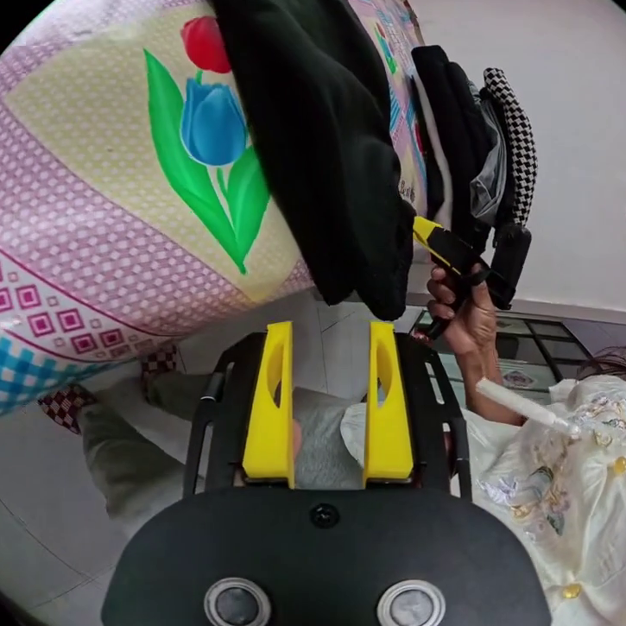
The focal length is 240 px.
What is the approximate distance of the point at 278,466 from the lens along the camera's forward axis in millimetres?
61

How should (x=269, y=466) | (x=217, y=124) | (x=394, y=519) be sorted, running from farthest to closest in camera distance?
1. (x=217, y=124)
2. (x=269, y=466)
3. (x=394, y=519)

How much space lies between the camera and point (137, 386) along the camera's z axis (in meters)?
0.729

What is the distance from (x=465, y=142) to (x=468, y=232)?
0.242m

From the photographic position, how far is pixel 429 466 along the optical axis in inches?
2.24

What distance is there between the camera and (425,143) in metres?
0.520

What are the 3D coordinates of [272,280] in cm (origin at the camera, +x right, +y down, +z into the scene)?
(-2.6, -2.1, 15.5)

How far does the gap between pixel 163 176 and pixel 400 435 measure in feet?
0.468

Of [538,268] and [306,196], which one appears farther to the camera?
[538,268]

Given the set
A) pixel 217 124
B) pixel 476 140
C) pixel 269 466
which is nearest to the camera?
pixel 269 466

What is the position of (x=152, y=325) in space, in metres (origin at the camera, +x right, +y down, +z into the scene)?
(-0.071, 0.005, 0.095)

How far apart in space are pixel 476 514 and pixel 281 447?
2.26 inches

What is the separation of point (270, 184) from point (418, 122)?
2.027 ft

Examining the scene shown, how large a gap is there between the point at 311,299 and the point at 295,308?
160 mm

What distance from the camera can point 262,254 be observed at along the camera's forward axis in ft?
0.466

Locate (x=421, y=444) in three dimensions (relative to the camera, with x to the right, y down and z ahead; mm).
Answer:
(33, 40, 64)

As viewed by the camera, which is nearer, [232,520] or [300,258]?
[232,520]

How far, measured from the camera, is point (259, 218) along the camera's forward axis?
0.140 meters

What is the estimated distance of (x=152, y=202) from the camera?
89 mm

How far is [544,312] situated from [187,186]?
129.6 cm

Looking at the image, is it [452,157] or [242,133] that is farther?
[452,157]

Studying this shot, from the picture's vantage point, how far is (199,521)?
1.61 inches

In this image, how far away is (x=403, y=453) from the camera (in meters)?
0.062
